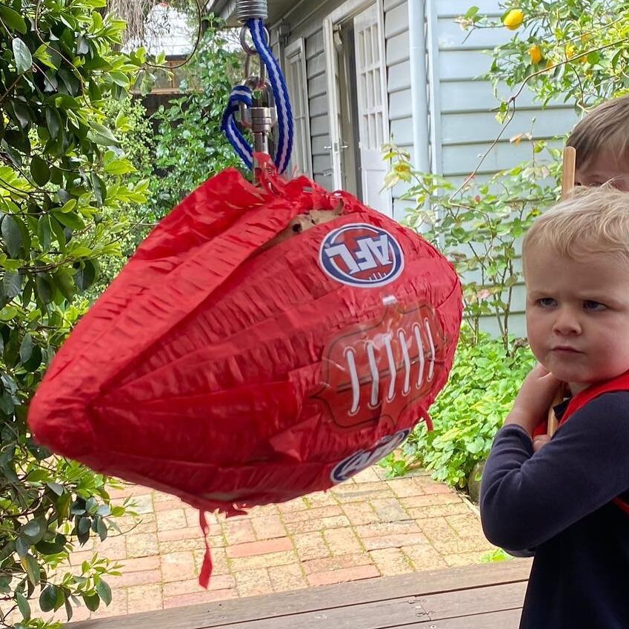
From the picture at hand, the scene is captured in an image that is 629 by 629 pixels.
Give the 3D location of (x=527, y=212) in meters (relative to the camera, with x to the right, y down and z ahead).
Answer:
(1.00, -0.48, 4.79)

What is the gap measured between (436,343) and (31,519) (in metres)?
1.77

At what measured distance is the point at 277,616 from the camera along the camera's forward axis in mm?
2881

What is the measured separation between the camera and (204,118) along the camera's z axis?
31.5 feet

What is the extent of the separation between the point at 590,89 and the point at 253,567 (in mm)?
2390

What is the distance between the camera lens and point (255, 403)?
857 millimetres

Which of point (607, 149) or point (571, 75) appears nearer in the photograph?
point (607, 149)

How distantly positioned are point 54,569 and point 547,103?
10.9 ft

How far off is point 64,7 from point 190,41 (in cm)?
1102

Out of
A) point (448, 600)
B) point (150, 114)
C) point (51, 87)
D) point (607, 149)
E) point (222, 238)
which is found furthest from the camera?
point (150, 114)

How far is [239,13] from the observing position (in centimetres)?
98

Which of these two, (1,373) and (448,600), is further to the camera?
(448,600)

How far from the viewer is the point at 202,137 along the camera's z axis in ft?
31.2

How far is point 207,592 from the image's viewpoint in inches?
133

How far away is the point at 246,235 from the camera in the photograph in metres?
0.92

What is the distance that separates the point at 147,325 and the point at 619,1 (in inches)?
155

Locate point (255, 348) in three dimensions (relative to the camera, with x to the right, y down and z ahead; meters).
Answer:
(-0.05, 0.03, 0.87)

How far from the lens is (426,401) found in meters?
1.07

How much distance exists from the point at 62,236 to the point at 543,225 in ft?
4.56

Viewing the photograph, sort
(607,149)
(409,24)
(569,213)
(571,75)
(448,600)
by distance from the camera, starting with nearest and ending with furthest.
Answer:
(569,213)
(607,149)
(448,600)
(571,75)
(409,24)

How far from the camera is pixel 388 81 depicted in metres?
5.88

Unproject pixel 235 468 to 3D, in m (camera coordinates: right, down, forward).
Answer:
(-0.07, 0.13, 0.88)

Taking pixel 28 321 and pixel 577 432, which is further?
pixel 28 321
